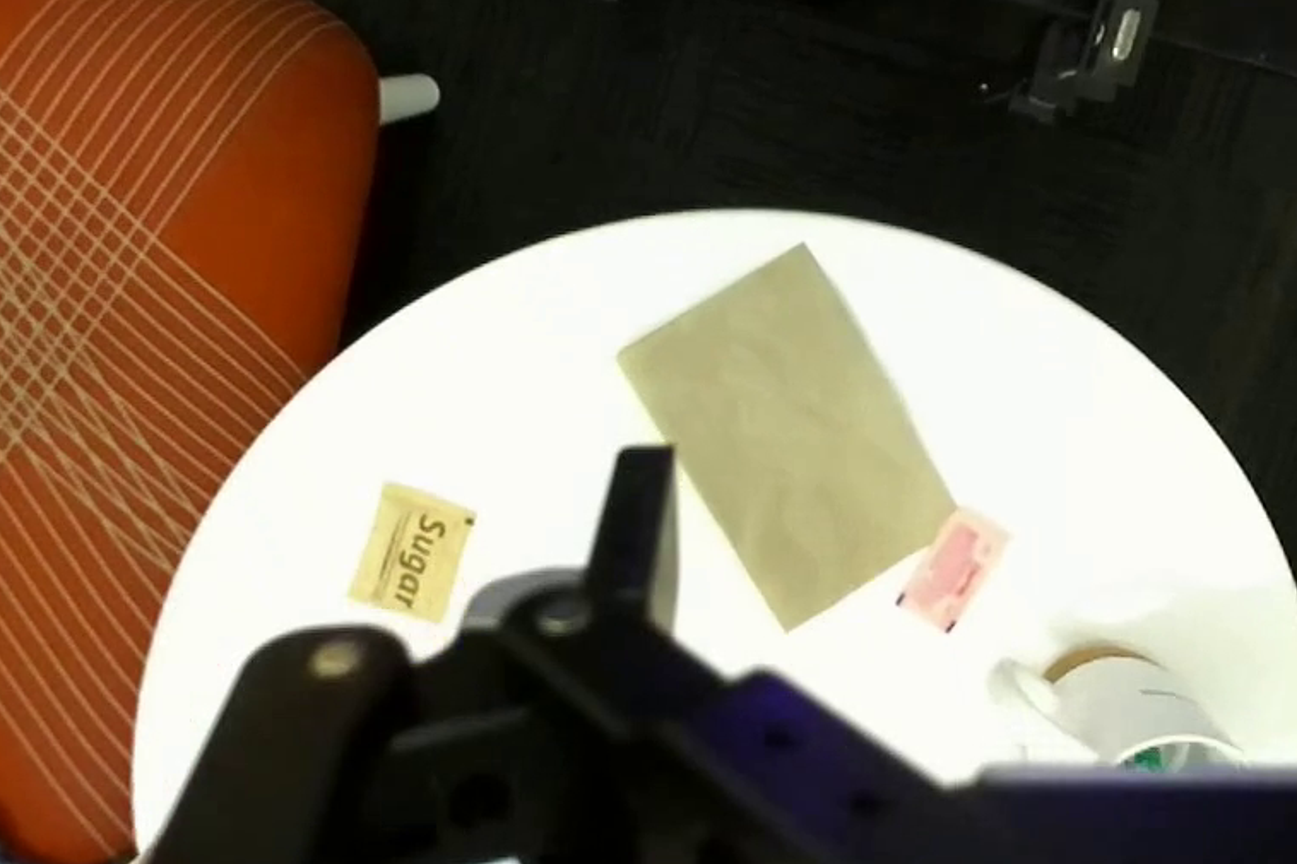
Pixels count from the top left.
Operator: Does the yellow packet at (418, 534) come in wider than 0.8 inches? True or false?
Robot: True.
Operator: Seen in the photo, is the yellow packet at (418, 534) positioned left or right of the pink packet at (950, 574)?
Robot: Left.
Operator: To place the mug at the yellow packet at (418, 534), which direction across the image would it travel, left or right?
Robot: Left.
